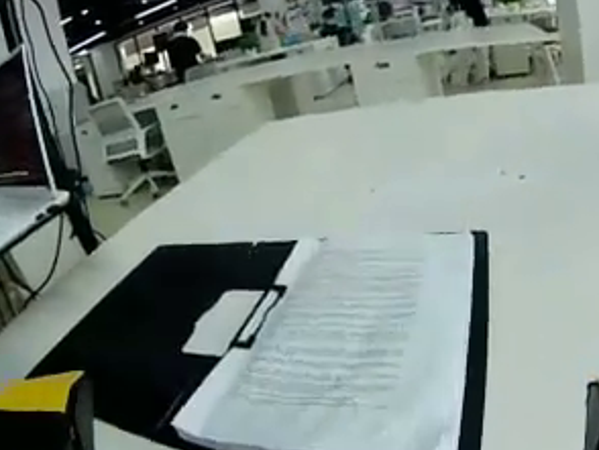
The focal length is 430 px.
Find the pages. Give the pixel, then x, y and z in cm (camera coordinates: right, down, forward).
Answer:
(355, 345), at (4.6, 10.1, 34.7)

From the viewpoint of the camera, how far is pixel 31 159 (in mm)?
596

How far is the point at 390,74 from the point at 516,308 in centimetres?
225.5

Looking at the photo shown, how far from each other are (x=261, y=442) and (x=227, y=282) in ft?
0.86

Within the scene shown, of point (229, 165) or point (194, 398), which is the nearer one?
point (194, 398)

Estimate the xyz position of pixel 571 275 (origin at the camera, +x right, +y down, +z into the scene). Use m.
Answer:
(0.258, 0.052, 0.351)

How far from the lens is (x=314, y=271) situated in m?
0.47

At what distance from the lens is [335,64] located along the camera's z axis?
2.57m

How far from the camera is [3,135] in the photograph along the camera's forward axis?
641 millimetres

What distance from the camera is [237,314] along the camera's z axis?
1.484 feet

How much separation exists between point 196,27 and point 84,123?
2.84 metres

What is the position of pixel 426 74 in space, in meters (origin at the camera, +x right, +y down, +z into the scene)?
(0.799, -0.952, 2.518)

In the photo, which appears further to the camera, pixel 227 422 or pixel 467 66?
pixel 467 66

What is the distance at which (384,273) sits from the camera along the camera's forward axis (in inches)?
16.87

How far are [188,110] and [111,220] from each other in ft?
3.37

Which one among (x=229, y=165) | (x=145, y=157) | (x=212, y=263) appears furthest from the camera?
(x=145, y=157)

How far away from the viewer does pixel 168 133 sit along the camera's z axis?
2.95 metres

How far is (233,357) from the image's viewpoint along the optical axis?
14.87 inches
